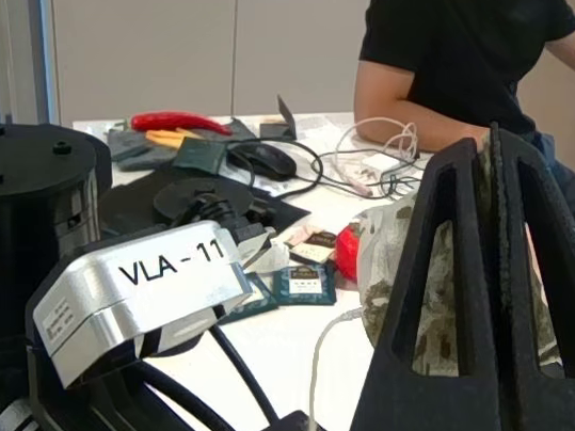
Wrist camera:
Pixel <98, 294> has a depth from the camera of 17.6 centimetres.
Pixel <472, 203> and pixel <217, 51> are 227.3 centimetres apart.
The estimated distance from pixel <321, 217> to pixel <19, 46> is 153.8 centimetres.
